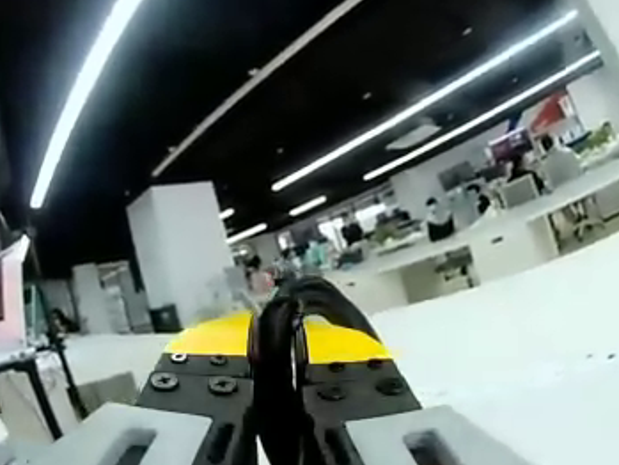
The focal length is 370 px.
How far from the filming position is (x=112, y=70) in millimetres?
2551

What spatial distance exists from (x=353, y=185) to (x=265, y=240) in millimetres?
1397

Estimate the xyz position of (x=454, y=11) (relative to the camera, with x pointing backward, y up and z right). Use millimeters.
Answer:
(-2867, 1968, 1415)

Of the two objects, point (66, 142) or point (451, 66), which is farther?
point (451, 66)

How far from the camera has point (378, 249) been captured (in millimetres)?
4333

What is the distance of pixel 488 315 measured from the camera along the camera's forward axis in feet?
2.310

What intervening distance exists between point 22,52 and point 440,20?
3.649 meters

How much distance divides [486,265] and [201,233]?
147.16 inches

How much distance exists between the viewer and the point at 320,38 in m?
2.930

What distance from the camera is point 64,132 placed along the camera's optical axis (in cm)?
277.4

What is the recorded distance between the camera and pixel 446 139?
4.811 metres

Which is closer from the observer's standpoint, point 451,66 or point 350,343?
point 350,343

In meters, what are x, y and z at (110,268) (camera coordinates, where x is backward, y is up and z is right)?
(-5.172, -0.667, -2.985)

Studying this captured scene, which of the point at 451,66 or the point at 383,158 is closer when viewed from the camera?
the point at 451,66

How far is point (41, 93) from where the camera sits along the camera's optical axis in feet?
8.001

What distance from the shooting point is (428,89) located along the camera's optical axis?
424.7 cm

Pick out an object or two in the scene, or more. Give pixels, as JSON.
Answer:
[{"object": "black cable", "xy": [281, 398]}]

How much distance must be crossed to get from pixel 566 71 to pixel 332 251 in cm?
407.8
